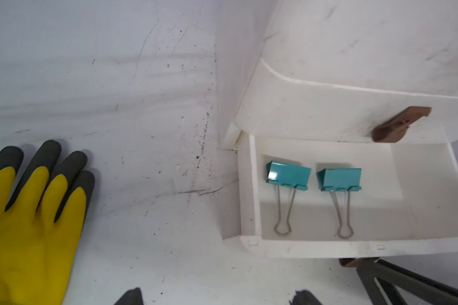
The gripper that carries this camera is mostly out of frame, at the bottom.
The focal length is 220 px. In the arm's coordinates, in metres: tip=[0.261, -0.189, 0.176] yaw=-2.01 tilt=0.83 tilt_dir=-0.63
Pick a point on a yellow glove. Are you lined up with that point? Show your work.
Yellow glove: pixel (20, 236)
Spot straight below the gripper: (194, 278)
Error right in the picture ~ -0.163 m
Error up in the picture ~ 0.037 m
Picture right, in the arm's axes = (cos(yaw), sin(yaw)) = (cos(-2.01), sin(-2.01)) = (-0.425, -0.905)
Picture up, in the arm's axes = (-sin(yaw), cos(yaw)) = (0.905, -0.425)
Move = error right * picture right + error up * picture up = -0.163 * (-0.425, -0.905) + 0.037 * (0.905, -0.425) = (0.103, 0.132) m
Goal = tip + move = (0.261, -0.189) + (0.103, 0.132) = (0.364, -0.057) m
Length of the move = sqrt(0.103**2 + 0.132**2) = 0.167 m
Lined up (within 0.02 m)? 0.167 >= 0.02, so no
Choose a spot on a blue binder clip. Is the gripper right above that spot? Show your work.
Blue binder clip: pixel (286, 175)
Spot straight below the gripper: (194, 278)
Error right in the picture ~ 0.108 m
Error up in the picture ~ 0.108 m
Picture right, in the arm's axes = (cos(yaw), sin(yaw)) = (cos(-2.01), sin(-2.01)) = (-0.425, -0.905)
Picture up, in the arm's axes = (-sin(yaw), cos(yaw)) = (0.905, -0.425)
Move = error right * picture right + error up * picture up = 0.108 * (-0.425, -0.905) + 0.108 * (0.905, -0.425) = (0.052, -0.144) m
Goal = tip + move = (0.261, -0.189) + (0.052, -0.144) = (0.313, -0.333) m
Length of the move = sqrt(0.052**2 + (-0.144)**2) = 0.153 m
Lined up (within 0.02 m)? 0.153 >= 0.02, so no
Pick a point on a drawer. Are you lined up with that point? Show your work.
Drawer: pixel (411, 212)
Spot straight below the gripper: (194, 278)
Error right in the picture ~ 0.291 m
Error up in the picture ~ 0.073 m
Picture right, in the arm's axes = (cos(yaw), sin(yaw)) = (cos(-2.01), sin(-2.01)) = (-0.425, -0.905)
Picture up, in the arm's axes = (-sin(yaw), cos(yaw)) = (0.905, -0.425)
Move = error right * picture right + error up * picture up = 0.291 * (-0.425, -0.905) + 0.073 * (0.905, -0.425) = (-0.058, -0.294) m
Goal = tip + move = (0.261, -0.189) + (-0.058, -0.294) = (0.203, -0.483) m
Length of the move = sqrt((-0.058)**2 + (-0.294)**2) = 0.300 m
Lined up (within 0.02 m)? 0.300 >= 0.02, so no
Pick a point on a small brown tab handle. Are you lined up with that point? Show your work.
Small brown tab handle: pixel (389, 132)
Spot straight below the gripper: (194, 278)
Error right in the picture ~ 0.156 m
Error up in the picture ~ 0.112 m
Picture right, in the arm's axes = (cos(yaw), sin(yaw)) = (cos(-2.01), sin(-2.01)) = (-0.425, -0.905)
Picture up, in the arm's axes = (-sin(yaw), cos(yaw)) = (0.905, -0.425)
Move = error right * picture right + error up * picture up = 0.156 * (-0.425, -0.905) + 0.112 * (0.905, -0.425) = (0.035, -0.189) m
Goal = tip + move = (0.261, -0.189) + (0.035, -0.189) = (0.296, -0.378) m
Length of the move = sqrt(0.035**2 + (-0.189)**2) = 0.192 m
Lined up (within 0.02 m)? 0.192 >= 0.02, so no
